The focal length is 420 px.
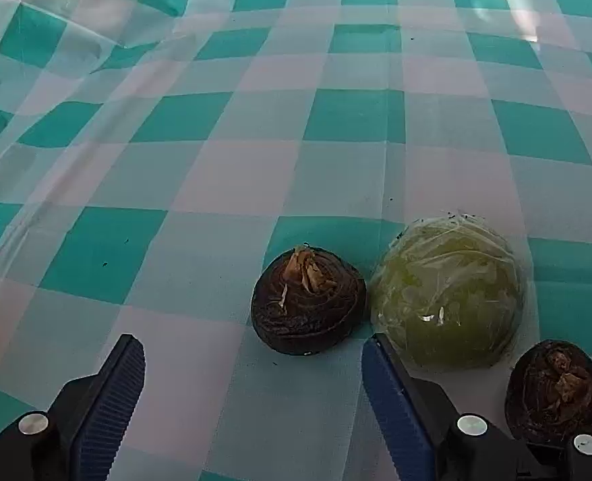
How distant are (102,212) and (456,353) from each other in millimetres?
183

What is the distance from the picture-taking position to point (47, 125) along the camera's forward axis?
28.0cm

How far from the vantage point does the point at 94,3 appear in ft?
1.103

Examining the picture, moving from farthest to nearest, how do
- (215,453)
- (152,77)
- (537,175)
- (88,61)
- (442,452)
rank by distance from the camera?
1. (88,61)
2. (152,77)
3. (537,175)
4. (215,453)
5. (442,452)

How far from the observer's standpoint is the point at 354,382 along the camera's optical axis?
0.135 m

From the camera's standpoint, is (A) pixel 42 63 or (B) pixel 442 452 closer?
(B) pixel 442 452

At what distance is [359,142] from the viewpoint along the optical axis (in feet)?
0.706

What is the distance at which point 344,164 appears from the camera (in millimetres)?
205

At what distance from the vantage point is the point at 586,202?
171 mm

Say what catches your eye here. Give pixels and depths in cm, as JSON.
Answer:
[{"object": "dark brown fruit", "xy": [309, 299], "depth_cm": 13.4}]

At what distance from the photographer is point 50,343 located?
6.17 inches

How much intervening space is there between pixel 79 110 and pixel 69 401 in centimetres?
28.4

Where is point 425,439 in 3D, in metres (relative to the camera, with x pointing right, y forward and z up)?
(0.026, 0.073, -0.039)

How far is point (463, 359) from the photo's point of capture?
0.119 meters

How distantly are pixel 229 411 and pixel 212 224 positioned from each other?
89 mm

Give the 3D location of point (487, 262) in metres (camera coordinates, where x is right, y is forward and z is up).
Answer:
(0.060, 0.120, -0.007)

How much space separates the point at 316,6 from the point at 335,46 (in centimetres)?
10.1

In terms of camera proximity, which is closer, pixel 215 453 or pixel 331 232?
pixel 215 453
